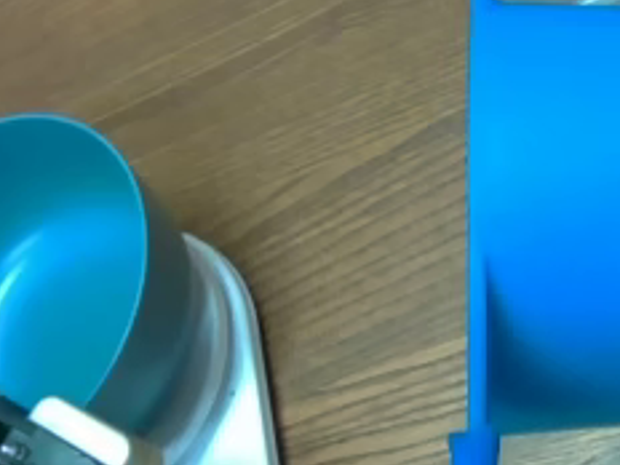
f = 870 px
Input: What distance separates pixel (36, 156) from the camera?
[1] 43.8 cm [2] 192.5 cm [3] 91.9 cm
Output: [1] 43.8 cm
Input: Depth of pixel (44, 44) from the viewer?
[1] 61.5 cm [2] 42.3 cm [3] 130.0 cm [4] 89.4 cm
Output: [1] 61.5 cm
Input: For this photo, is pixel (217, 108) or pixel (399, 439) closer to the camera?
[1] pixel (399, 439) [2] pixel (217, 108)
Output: [1] pixel (399, 439)
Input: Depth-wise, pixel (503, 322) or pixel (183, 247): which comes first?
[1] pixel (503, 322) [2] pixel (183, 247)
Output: [1] pixel (503, 322)
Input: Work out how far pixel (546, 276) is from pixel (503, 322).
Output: 0.7 cm
